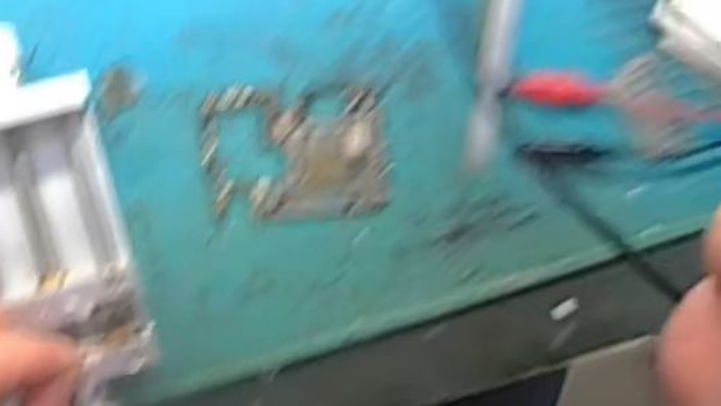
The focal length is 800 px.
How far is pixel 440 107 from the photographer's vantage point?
32.1 centimetres

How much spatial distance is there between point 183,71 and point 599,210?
0.17 meters

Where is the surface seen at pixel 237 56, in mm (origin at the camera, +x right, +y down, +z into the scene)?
(-46, -55, 297)

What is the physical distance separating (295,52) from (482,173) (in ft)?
0.28

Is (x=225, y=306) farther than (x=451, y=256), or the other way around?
(x=451, y=256)

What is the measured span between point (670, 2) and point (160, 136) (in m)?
0.21

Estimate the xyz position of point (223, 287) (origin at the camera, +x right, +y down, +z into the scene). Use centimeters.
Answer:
(-5.1, 3.2, 29.5)

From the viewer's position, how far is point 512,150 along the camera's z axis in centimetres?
33.0

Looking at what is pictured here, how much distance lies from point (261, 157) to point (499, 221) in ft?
0.32

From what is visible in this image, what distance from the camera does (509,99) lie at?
0.33 metres

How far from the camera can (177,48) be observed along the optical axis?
0.29 metres

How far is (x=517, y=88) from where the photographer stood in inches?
13.04

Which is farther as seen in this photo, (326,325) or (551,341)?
(551,341)

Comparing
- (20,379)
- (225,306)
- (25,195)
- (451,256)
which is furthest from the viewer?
(451,256)

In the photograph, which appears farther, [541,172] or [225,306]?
[541,172]

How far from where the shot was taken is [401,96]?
31.5 cm

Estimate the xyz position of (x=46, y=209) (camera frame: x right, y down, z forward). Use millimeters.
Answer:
(-108, 2, 263)

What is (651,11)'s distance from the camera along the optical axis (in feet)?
1.16

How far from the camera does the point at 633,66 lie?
0.35 m

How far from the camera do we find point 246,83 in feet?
0.97

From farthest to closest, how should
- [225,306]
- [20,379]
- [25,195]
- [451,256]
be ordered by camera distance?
[451,256]
[225,306]
[25,195]
[20,379]

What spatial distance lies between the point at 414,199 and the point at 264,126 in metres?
0.07

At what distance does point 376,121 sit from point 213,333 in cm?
10.1
